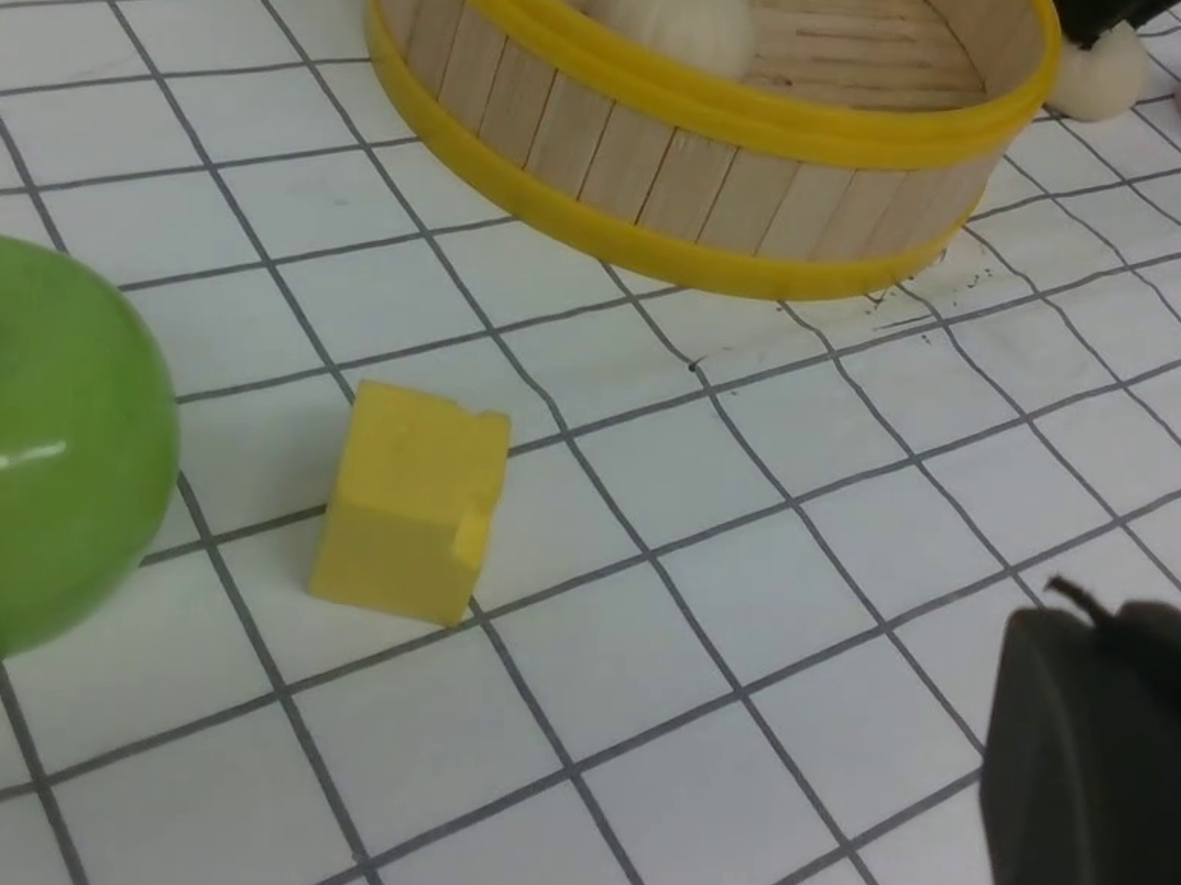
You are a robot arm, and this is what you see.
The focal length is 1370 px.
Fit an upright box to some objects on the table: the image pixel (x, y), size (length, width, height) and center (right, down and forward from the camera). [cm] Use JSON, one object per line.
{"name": "yellow block", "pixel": [413, 501], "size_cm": [3.4, 3.4, 3.5], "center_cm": [-4.0, 1.6, 30.1]}

